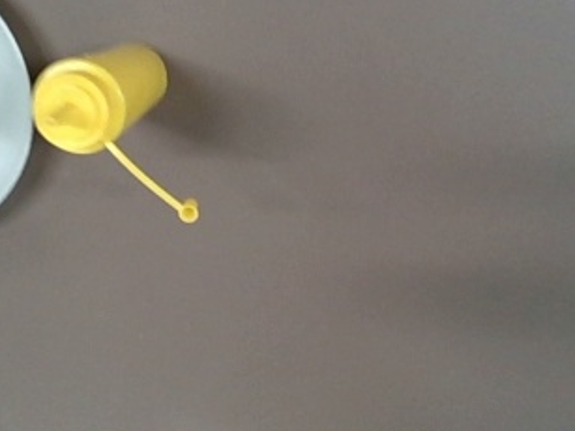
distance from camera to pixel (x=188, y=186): 20.2 in.
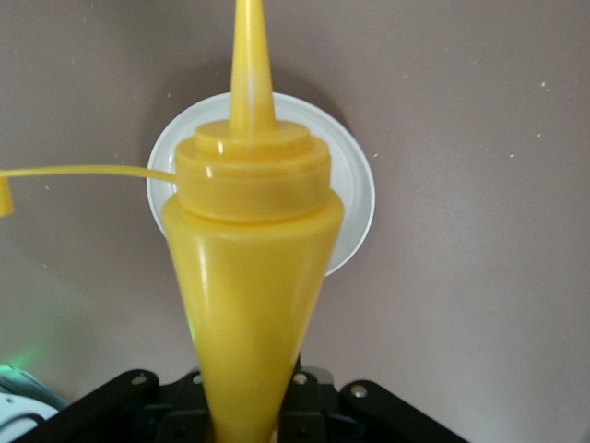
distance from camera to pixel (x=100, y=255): 15.2 in.
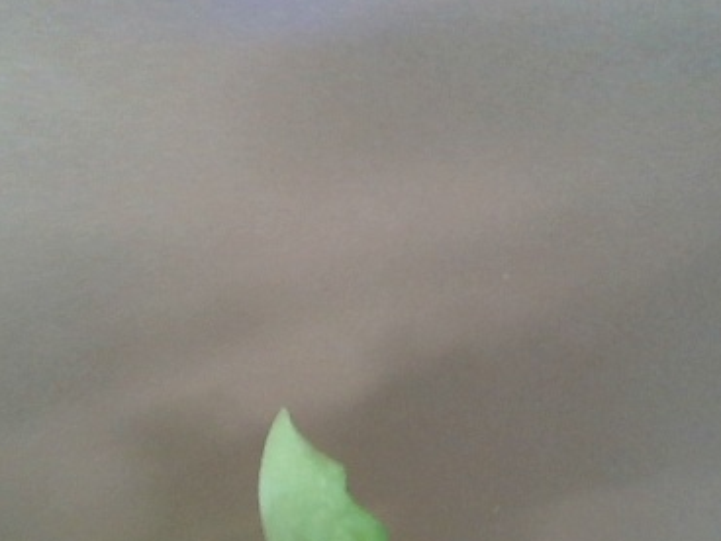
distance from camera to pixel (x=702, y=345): 7.5 in.
